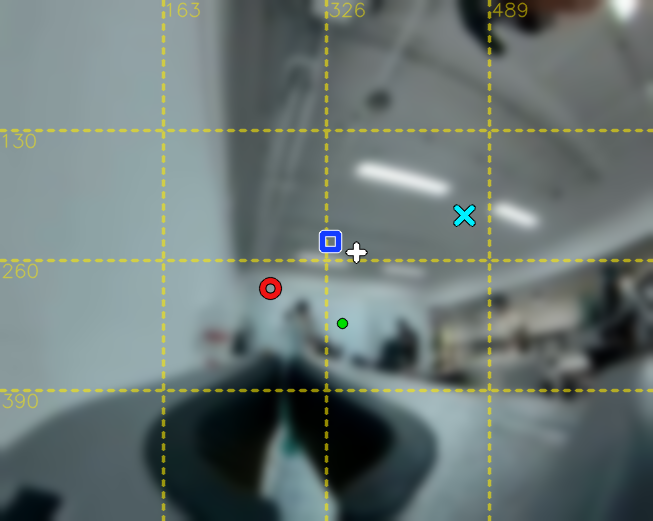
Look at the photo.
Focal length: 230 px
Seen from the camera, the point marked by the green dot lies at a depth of 5.5 metres.
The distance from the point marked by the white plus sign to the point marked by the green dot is 1.8 metres.
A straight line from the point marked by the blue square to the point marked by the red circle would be 1.9 metres long.
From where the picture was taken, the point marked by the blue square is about 5.8 metres away.
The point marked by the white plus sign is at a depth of 6.0 metres.
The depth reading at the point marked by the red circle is 5.3 metres.
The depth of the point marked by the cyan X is 4.7 metres.
